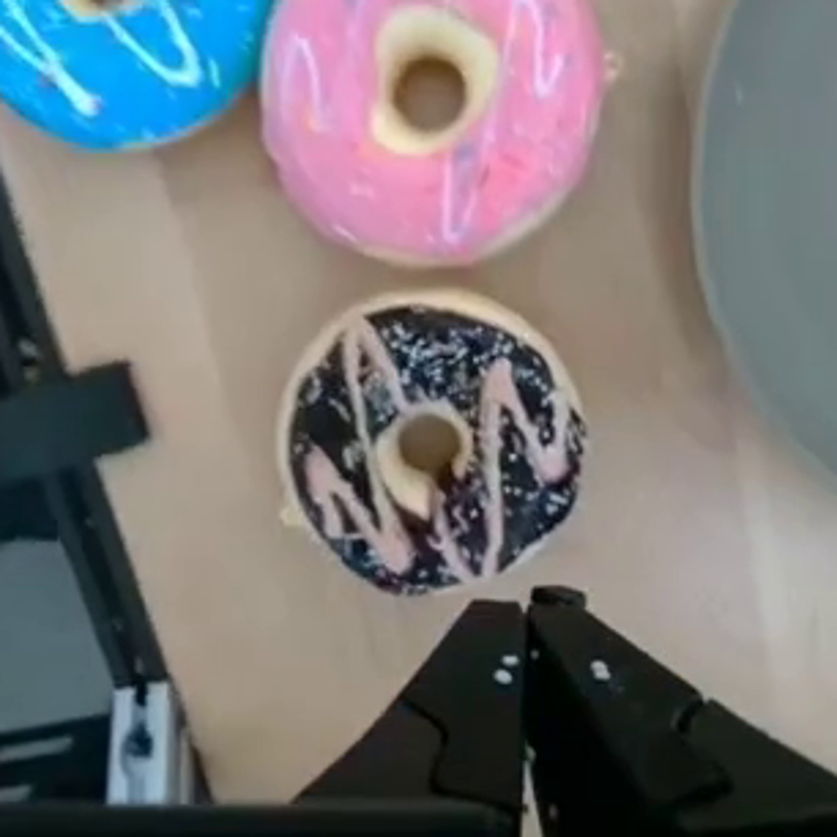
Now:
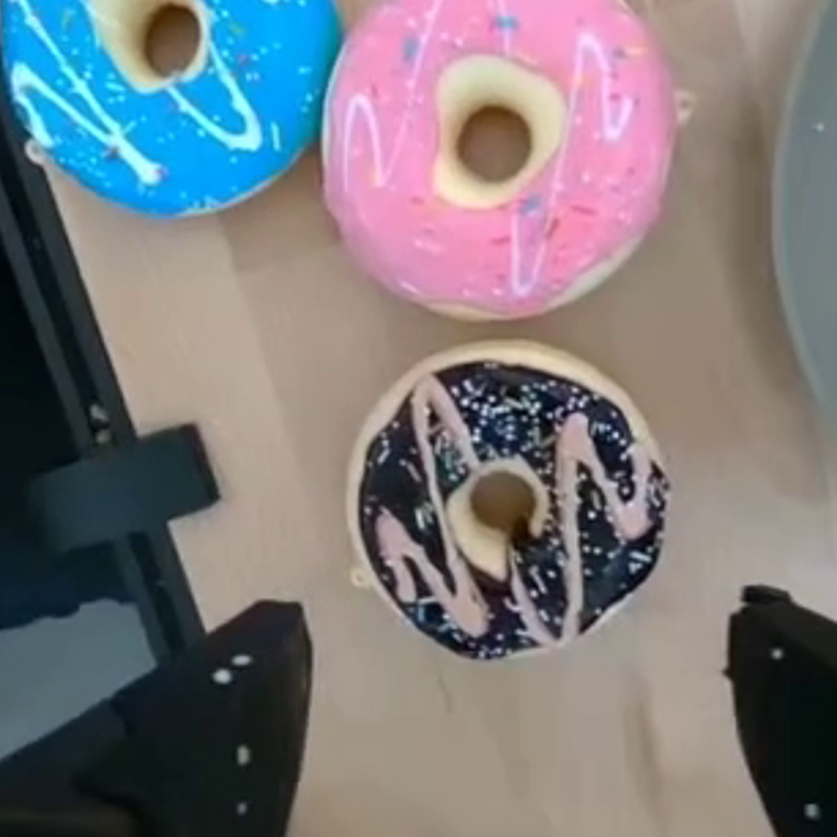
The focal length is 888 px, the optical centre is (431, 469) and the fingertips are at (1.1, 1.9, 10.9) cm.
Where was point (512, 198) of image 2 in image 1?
[446, 146]
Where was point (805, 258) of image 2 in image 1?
[720, 218]
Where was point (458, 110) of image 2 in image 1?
[396, 58]
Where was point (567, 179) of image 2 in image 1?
[499, 130]
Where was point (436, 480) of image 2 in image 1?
[364, 420]
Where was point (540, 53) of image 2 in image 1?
[477, 6]
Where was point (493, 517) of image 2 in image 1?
[419, 459]
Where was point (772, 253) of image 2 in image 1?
[690, 211]
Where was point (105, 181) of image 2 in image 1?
[40, 110]
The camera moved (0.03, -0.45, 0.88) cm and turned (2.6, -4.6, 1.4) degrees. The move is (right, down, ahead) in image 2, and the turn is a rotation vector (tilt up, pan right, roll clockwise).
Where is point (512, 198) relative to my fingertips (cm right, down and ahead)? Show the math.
In image 1: (446, 146)
Lens distortion: small
With the camera's turn undone = (446, 146) rotated by (-2.6, 4.6, -1.4) degrees = (509, 189)
Disparity in y = 189 − 198 = -9 px, too small to triangulate
Depth ≈ 20.3 cm
Right of the camera = (x − centre x) × depth / focal length = (512 − 431) × 20.3 / 888 = 1.9 cm
Down from the camera = (y − centre y) × depth / focal length = (198 − 469) × 20.3 / 888 = -6.2 cm
Offset = (right, down, depth) − fingertips = (1.9, -6.2, 20.3) − (1.1, 1.9, 10.9) = (0.8, -8.1, 9.4) cm
If I closed now, would that point be between the fingertips? no
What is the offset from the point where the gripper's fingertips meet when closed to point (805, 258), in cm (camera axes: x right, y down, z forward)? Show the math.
In image 1: (720, 218)
Lens distortion: small
With the camera's turn undone = (720, 218) rotated by (-2.6, 4.6, -1.4) degrees = (791, 246)
Disparity in x = 791 − 805 = -14 px
Pixels from centre = 791 − 431 = 360 px
Depth = (focal length × move right − pixels from centre × move ahead) / disparity = (888 × 0.03 − 360 × 0.88) / (-14) = (26.64 − 316.8) / (-14) = -290.16 / (-14) = 20.7 cm
Right of the camera = (x − centre x) × depth / focal length = (805 − 431) × 20.7 / 888 = 8.7 cm
Down from the camera = (y − centre y) × depth / focal length = (258 − 469) × 20.7 / 888 = -4.9 cm
Offset = (right, down, depth) − fingertips = (8.7, -4.9, 20.7) − (1.1, 1.9, 10.9) = (7.6, -6.8, 9.8) cm
If I closed now, would that point be between the fingertips? no
